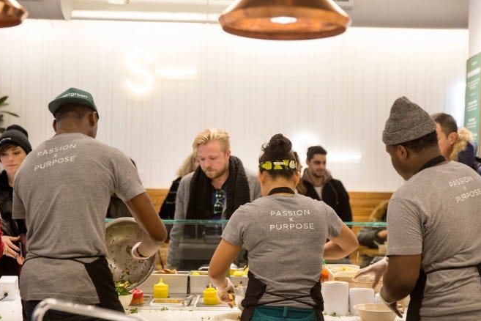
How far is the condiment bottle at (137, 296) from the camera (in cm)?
338.5
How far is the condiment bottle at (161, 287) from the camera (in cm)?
349.4
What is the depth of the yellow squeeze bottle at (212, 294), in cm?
338.5
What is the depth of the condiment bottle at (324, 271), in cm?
356.8
